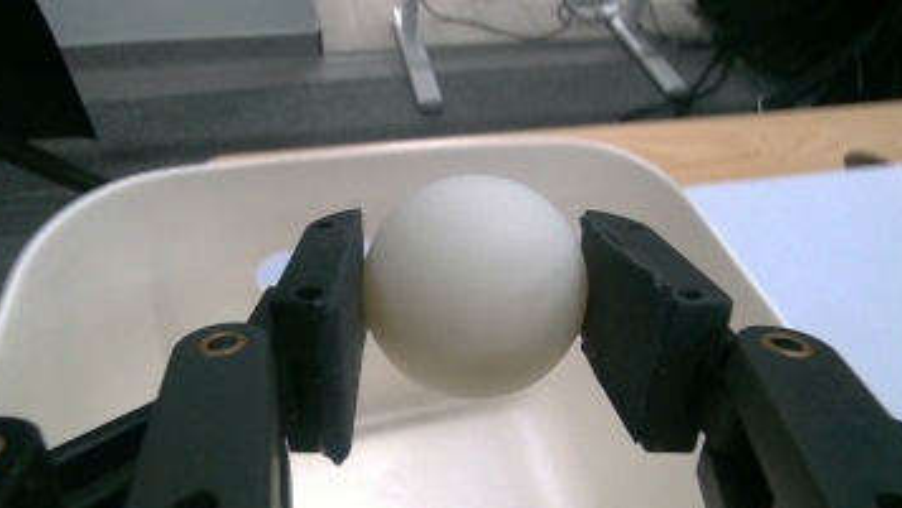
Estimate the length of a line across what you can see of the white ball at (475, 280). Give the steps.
Physical span ~ 4.6 cm
Edge pixels: (475, 175), (475, 395)
Apparent span = 395 - 175 = 220 px
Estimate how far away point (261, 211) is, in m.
0.169
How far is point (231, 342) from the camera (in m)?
0.079
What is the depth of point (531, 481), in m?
0.253
